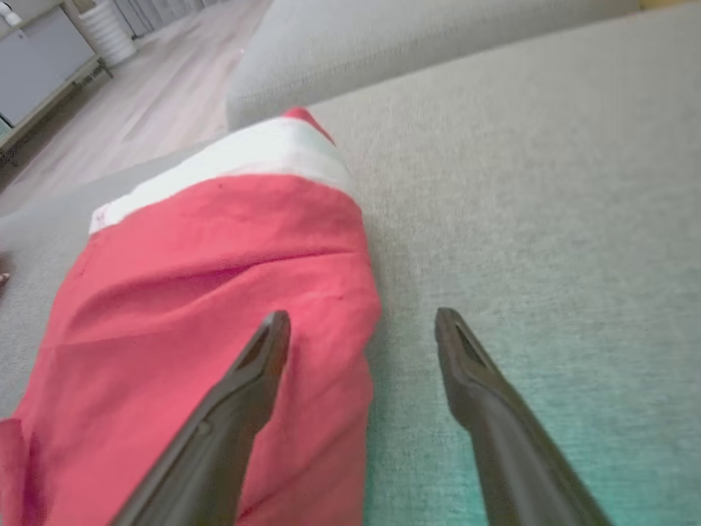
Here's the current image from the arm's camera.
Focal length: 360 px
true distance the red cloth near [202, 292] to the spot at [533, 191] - 14 centimetres
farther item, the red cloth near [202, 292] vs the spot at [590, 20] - the spot at [590, 20]
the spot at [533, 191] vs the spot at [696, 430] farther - the spot at [533, 191]
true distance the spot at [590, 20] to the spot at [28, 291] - 60 centimetres
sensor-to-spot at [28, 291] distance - 25 centimetres
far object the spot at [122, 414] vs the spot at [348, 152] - the spot at [348, 152]
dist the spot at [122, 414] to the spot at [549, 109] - 24 centimetres
